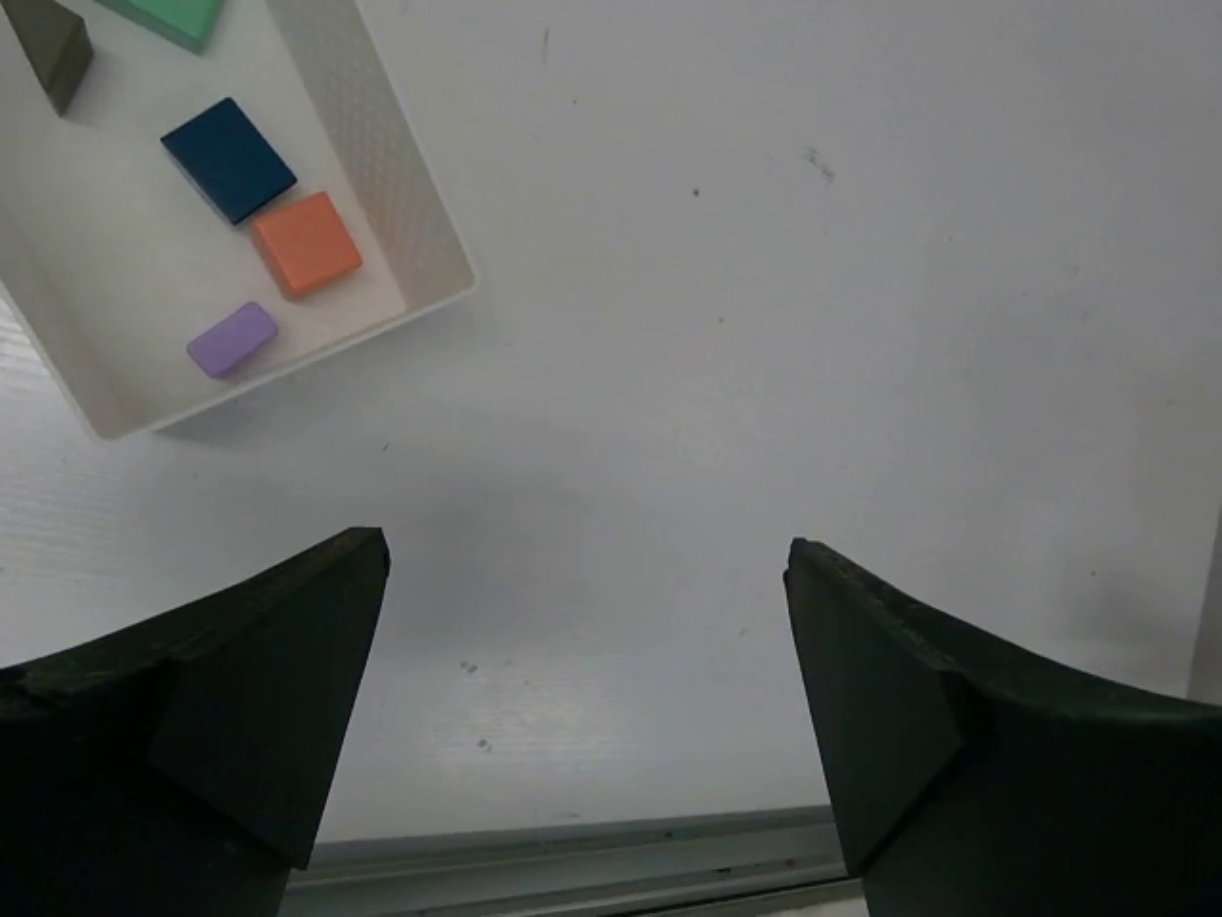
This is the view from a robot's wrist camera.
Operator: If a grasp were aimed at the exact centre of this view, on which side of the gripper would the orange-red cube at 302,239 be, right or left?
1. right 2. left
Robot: 2
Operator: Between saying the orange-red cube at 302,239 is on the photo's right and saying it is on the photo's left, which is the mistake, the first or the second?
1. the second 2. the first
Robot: 2
